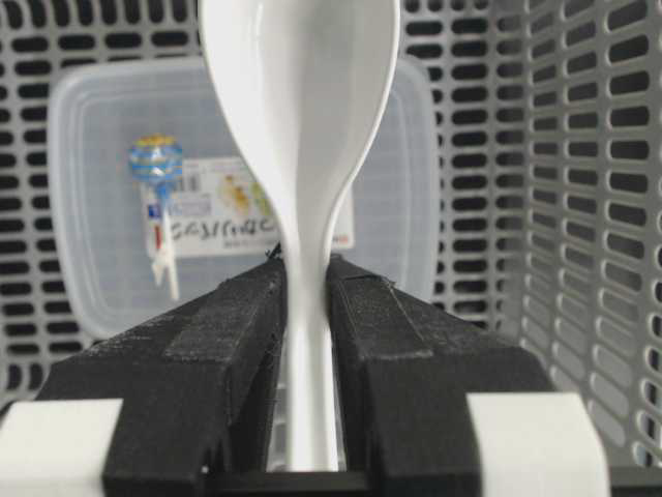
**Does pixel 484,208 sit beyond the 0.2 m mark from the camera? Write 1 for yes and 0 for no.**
1

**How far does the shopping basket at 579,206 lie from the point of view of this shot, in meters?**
Looks like 0.383 m.

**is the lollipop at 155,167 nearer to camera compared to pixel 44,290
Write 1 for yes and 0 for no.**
1

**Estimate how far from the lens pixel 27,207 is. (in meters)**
Approximately 0.404 m.

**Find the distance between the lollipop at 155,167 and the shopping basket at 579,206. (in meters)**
Looks like 0.241 m.

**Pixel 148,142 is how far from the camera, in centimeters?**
Approximately 33.3 cm.

